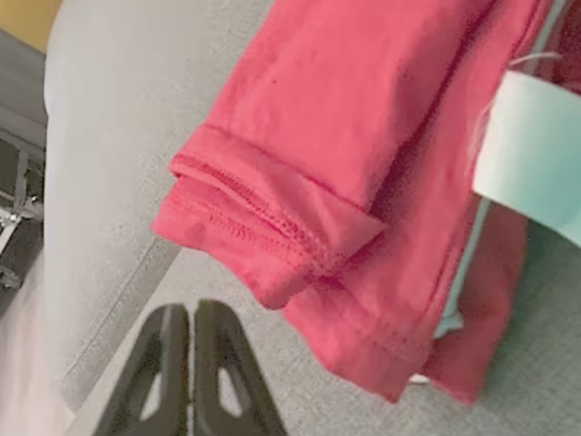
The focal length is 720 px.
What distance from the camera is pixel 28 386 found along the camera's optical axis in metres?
1.943

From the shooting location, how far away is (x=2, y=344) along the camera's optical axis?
2503 millimetres

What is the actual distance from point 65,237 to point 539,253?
0.633 meters

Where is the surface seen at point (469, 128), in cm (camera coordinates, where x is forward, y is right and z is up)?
(16.5, 3.8, 1.9)

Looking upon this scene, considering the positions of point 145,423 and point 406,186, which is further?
point 406,186

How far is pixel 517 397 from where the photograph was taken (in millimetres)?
176

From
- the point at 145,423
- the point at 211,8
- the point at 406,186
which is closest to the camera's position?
the point at 145,423

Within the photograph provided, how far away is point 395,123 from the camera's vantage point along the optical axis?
6.76 inches

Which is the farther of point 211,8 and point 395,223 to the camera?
point 211,8

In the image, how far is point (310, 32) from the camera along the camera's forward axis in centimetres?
21.4

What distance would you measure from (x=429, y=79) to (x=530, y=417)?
0.081 meters

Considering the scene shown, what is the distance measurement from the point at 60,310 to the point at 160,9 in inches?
15.93

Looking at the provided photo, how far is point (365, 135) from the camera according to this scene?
17.6 cm

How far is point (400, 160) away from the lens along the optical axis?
17.9cm

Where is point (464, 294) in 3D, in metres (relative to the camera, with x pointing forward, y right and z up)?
(0.179, 0.041, -0.019)

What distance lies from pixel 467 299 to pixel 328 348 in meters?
0.035

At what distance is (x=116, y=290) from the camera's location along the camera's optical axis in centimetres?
61.4

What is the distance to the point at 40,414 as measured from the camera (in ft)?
5.764

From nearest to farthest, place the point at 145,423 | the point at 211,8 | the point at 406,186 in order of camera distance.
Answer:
the point at 145,423 → the point at 406,186 → the point at 211,8

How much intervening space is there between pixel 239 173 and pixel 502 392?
0.298 feet

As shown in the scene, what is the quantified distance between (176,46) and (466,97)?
584mm

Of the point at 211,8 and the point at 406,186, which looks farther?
the point at 211,8

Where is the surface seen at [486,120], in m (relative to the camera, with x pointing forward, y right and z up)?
(0.161, 0.041, 0.020)
